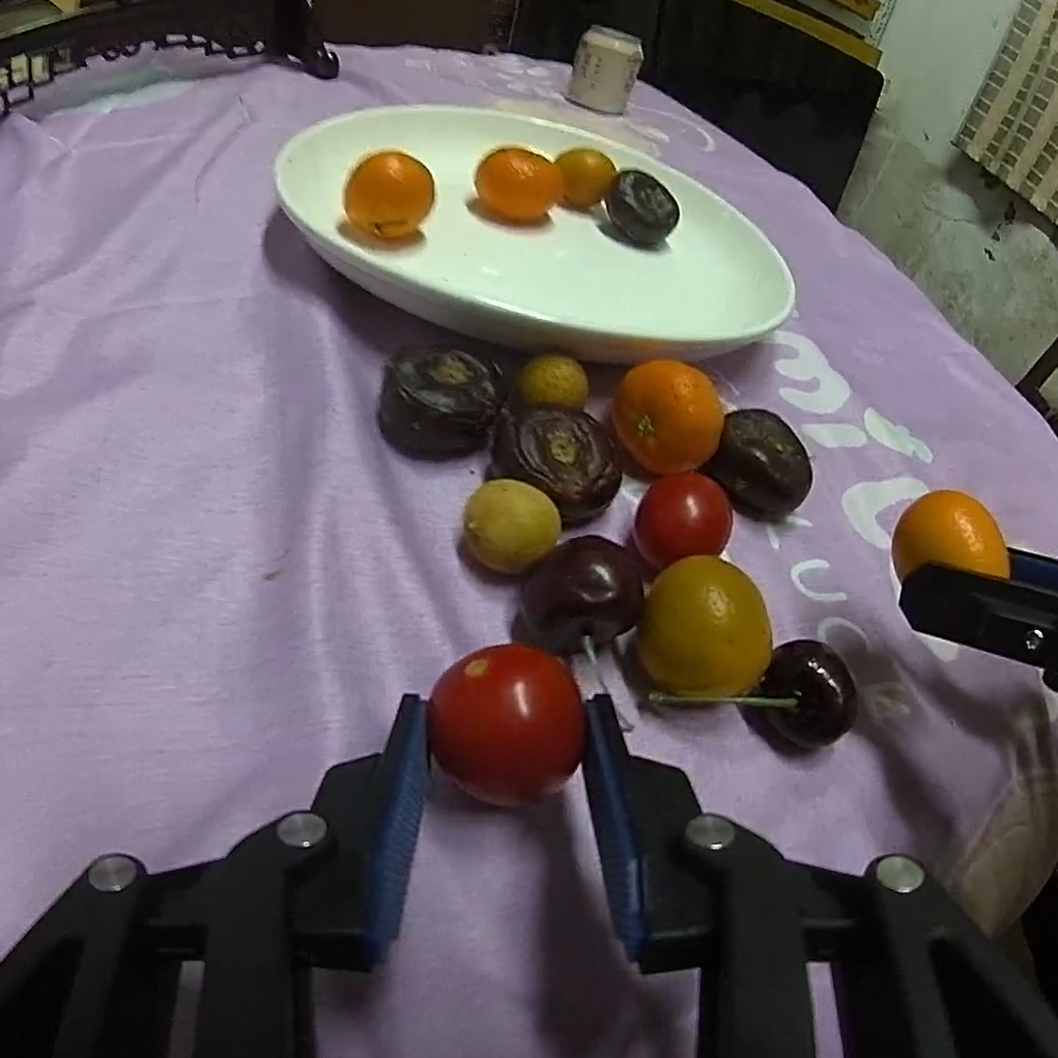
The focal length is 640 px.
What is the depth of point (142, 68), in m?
0.390
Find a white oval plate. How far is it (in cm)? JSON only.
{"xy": [667, 305], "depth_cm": 28.0}
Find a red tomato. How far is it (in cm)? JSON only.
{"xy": [508, 737], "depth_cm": 10.8}
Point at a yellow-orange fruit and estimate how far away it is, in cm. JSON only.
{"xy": [704, 625], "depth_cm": 14.6}
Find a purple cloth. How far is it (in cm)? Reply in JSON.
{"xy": [87, 462], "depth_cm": 16.1}
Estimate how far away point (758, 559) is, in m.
0.204
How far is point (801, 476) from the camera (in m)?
0.207
